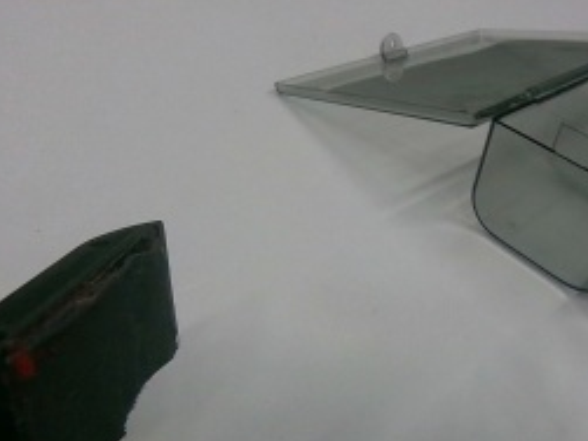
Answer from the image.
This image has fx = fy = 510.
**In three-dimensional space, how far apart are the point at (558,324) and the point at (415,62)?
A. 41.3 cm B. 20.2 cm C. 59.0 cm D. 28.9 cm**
B. 20.2 cm

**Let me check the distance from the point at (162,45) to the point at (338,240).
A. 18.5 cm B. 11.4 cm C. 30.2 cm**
A. 18.5 cm

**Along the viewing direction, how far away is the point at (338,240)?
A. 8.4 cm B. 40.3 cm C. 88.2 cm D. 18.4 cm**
D. 18.4 cm

